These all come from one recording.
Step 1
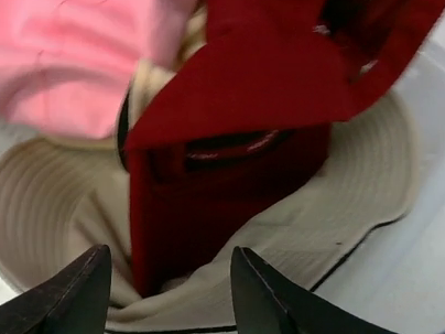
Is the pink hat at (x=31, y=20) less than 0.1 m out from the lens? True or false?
False
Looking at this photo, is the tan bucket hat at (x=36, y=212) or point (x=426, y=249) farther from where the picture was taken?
point (x=426, y=249)
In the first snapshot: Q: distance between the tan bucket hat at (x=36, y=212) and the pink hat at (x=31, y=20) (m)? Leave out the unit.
0.114
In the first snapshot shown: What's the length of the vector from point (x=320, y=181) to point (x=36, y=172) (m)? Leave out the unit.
0.191
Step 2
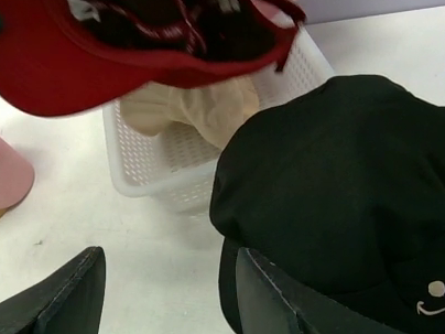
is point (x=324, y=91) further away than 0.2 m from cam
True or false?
True
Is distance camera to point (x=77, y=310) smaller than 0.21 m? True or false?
True
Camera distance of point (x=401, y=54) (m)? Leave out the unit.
0.616
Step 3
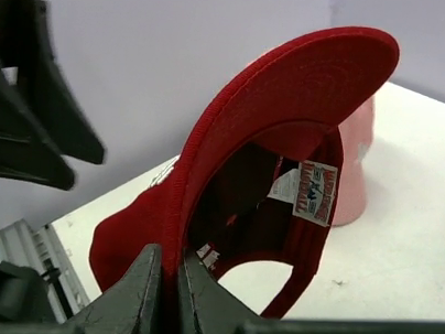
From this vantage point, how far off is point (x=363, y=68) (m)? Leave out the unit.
0.164
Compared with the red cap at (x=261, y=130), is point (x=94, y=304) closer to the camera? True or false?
True
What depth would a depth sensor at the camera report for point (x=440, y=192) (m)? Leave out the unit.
0.663
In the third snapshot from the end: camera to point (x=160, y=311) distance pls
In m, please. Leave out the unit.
0.196
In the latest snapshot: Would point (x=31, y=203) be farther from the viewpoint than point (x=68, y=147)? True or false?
True
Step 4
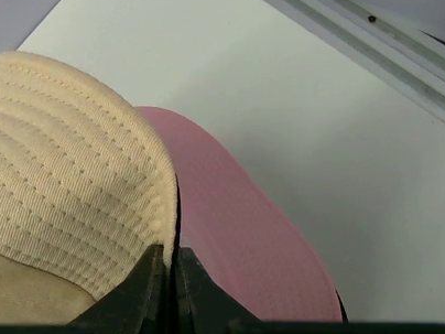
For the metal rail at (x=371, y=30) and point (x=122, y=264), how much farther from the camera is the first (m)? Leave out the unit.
0.280
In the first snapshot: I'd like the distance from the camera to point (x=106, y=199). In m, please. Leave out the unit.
0.326
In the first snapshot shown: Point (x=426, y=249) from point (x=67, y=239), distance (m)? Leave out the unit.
0.282
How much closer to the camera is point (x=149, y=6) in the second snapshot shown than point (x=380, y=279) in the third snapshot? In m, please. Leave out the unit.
0.203
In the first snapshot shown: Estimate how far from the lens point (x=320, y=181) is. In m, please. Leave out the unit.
0.292
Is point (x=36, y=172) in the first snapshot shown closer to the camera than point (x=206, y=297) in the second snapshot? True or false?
True
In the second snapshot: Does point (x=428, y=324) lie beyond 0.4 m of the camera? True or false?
False
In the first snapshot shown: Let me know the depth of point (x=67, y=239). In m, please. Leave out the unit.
0.271
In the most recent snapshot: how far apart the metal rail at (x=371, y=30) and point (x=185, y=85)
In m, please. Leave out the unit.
0.186
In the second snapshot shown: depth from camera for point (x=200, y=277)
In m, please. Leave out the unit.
0.488
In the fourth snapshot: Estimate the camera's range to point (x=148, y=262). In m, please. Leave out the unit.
0.120
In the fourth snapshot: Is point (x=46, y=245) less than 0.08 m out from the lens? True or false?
False
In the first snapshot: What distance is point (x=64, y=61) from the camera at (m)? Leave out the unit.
0.224
